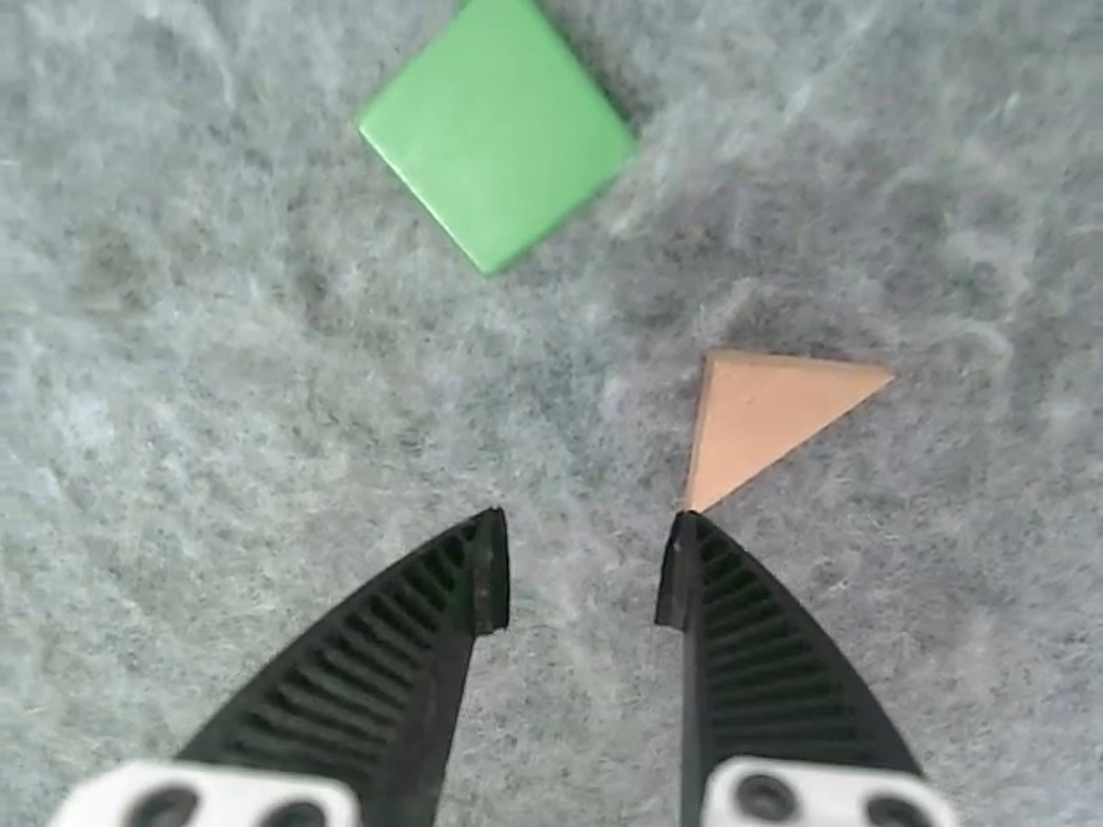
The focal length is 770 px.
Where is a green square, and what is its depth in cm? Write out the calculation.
Pixel: (497, 128)
Edge pixels: (417, 197), (575, 58)
Apparent size = √((575 - 417)² + (197 - 58)²) = 210 px
Real size ≈ 3.5 cm
Depth = focal length · real size / apparent size = 770 · 3.5 / 210 = 12.8 cm
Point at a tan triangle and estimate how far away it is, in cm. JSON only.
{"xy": [764, 416], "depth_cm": 15.1}
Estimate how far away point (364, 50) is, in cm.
13.4
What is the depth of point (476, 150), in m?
0.13
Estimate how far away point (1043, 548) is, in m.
0.17
